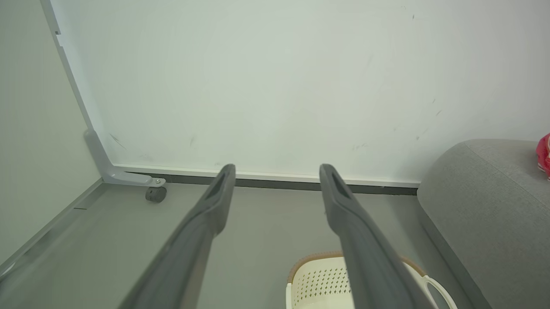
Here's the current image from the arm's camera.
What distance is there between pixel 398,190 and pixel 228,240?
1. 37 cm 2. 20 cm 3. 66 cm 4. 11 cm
3
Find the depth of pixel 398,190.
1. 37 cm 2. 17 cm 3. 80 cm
3
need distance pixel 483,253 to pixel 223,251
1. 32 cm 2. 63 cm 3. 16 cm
2
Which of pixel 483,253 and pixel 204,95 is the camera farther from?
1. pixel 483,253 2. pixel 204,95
2
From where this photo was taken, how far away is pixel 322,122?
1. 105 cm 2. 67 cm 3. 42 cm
2
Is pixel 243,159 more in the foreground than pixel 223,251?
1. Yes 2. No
2
